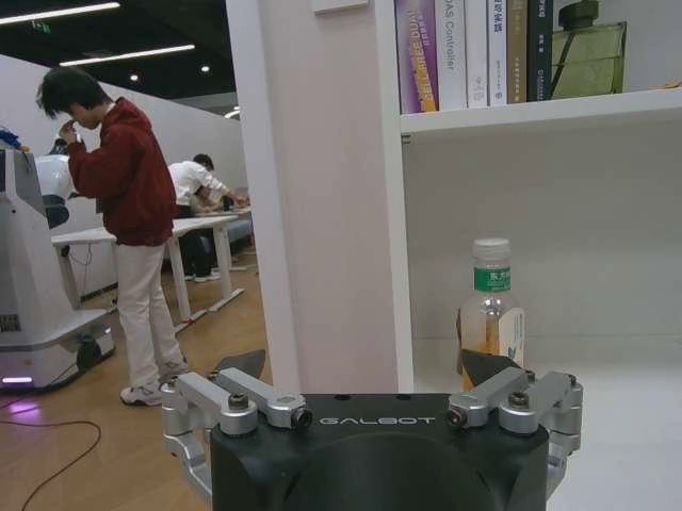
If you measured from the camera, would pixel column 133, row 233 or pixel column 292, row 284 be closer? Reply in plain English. Comparing pixel column 133, row 233 with pixel column 292, row 284, the nearer to the camera is pixel column 292, row 284.
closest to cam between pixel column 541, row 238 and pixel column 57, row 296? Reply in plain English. In this photo, of pixel column 541, row 238 and pixel column 57, row 296, the one closer to the camera is pixel column 541, row 238.
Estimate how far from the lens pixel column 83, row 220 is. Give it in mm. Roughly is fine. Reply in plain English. The camera is separated from pixel column 83, row 220 by 3955 millimeters.
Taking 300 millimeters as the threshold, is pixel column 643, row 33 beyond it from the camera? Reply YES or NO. YES
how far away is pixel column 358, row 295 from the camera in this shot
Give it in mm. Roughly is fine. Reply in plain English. The camera is separated from pixel column 358, row 295 by 736 millimeters.
